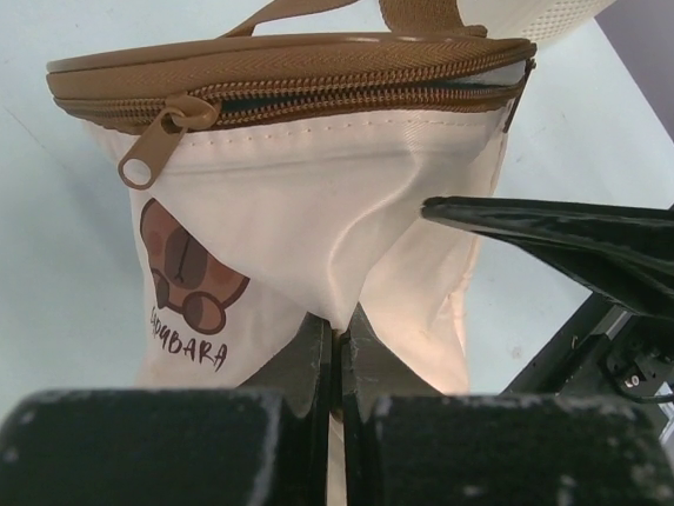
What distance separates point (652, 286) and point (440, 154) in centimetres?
7.3

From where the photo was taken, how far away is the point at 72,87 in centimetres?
12.6

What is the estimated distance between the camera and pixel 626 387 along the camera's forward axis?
459 mm

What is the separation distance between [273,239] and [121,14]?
0.341 meters

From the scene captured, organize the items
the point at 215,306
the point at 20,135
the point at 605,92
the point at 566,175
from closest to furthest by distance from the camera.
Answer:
the point at 215,306 < the point at 20,135 < the point at 566,175 < the point at 605,92

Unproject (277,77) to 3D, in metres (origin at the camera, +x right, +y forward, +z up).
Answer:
(-0.014, 0.106, 0.040)

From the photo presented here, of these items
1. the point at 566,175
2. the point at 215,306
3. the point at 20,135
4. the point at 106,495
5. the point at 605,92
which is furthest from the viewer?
the point at 605,92

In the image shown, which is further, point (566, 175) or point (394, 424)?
point (566, 175)

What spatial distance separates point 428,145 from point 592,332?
1.508 ft

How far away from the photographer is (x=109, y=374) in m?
0.304

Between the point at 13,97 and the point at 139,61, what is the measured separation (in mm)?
279

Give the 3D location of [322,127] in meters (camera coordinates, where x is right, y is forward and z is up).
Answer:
(-0.003, 0.110, 0.030)

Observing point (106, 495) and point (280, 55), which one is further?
point (280, 55)

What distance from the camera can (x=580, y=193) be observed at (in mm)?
519

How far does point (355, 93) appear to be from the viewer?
106 mm

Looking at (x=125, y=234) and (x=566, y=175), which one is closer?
(x=125, y=234)

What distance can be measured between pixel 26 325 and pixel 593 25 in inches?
27.98

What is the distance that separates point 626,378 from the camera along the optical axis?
18.21 inches

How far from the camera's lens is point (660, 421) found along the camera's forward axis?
0.479 m

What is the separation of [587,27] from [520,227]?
2.054 feet

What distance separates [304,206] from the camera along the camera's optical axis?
4.67 inches

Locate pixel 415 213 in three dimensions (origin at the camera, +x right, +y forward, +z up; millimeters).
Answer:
(22, 130, 11)

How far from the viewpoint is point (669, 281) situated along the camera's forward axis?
12.2 centimetres
